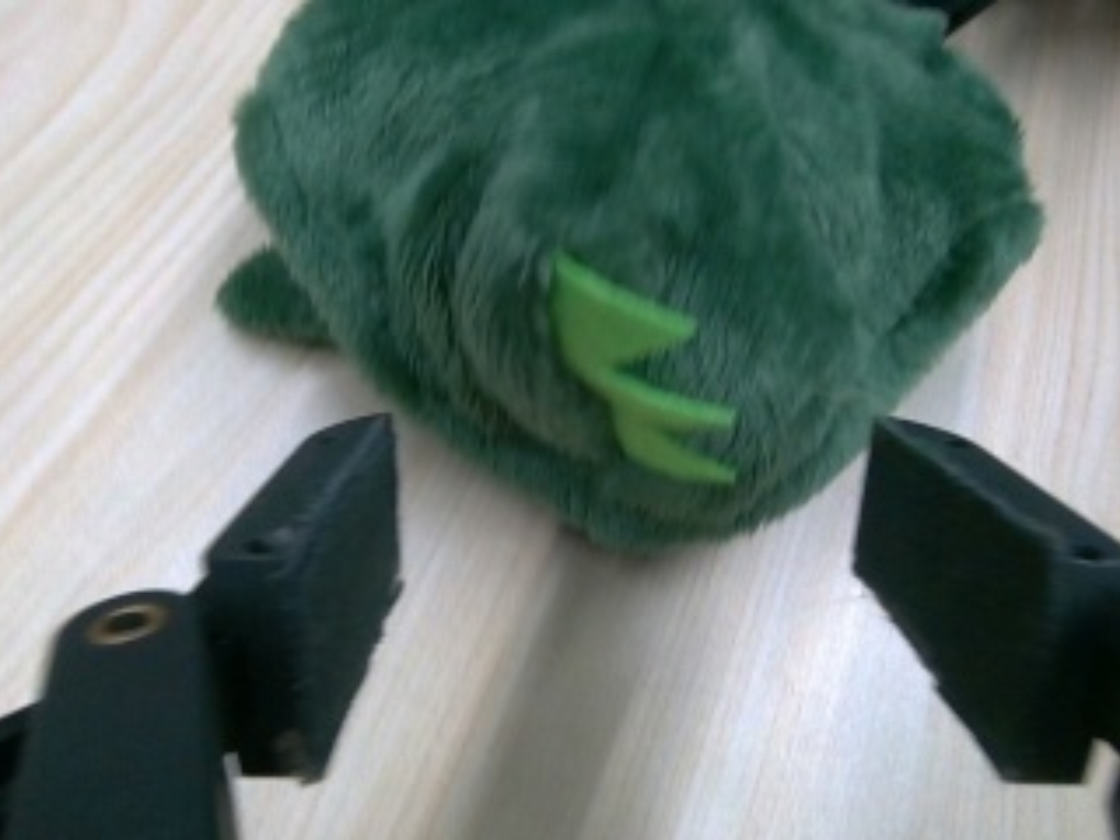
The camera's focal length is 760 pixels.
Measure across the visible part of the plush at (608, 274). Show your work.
Physical size ≈ 16.2 cm
Edge pixels: (232, 274), (1009, 274)
Size in the image = 1009 - 232 = 777 px
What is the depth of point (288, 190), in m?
0.135
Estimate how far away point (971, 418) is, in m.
0.184
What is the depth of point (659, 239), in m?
0.111
